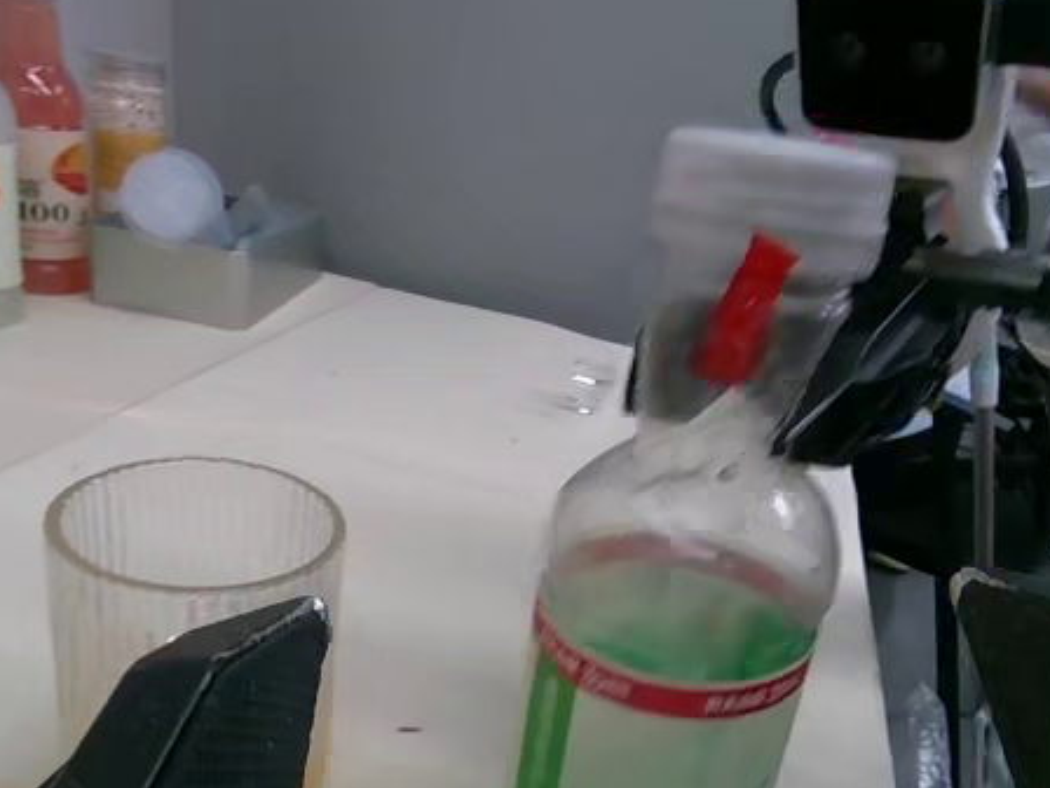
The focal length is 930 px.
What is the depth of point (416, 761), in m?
0.29
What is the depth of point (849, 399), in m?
0.17
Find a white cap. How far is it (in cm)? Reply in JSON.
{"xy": [727, 184], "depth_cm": 14.7}
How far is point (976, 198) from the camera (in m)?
0.21
